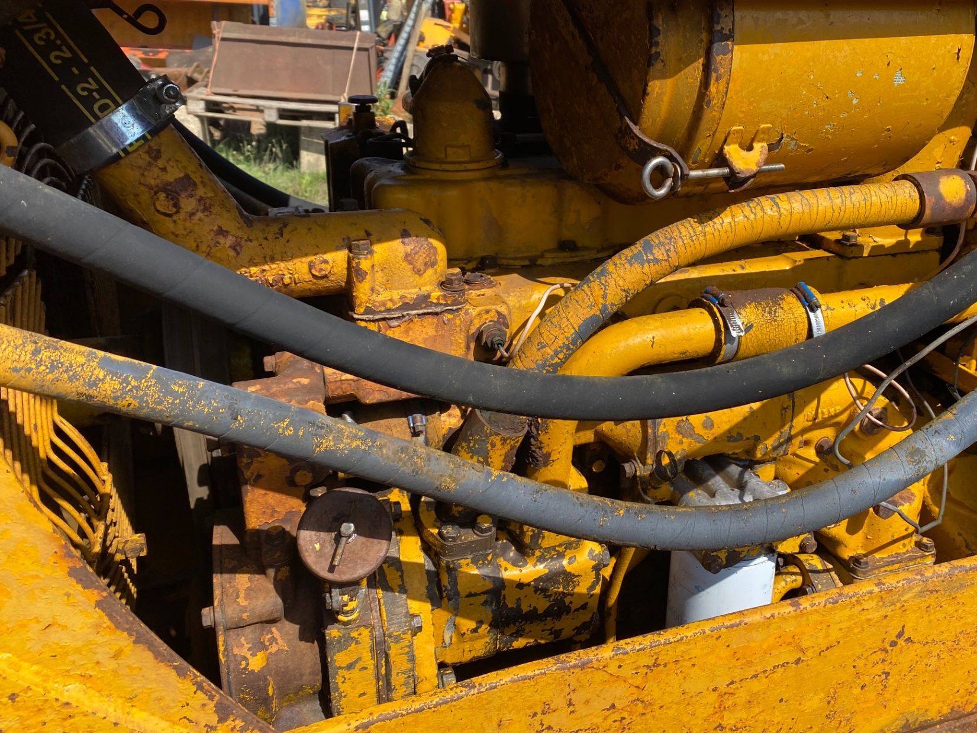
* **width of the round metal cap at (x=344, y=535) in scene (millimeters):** 70
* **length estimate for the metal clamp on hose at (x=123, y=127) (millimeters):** 94
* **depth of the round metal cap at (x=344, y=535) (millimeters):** 858
